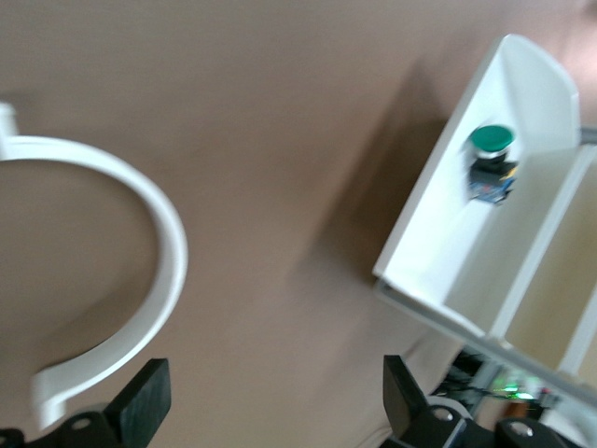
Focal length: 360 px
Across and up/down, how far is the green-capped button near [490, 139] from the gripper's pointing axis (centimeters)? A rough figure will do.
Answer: right 19 centimeters, up 13 centimeters
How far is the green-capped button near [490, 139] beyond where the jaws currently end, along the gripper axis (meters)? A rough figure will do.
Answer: 0.18 meters
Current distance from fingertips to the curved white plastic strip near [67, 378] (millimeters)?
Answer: 162 millimeters
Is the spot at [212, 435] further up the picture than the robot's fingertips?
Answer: no
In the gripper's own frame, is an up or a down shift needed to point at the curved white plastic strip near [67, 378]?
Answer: down
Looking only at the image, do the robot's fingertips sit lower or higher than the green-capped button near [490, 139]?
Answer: lower
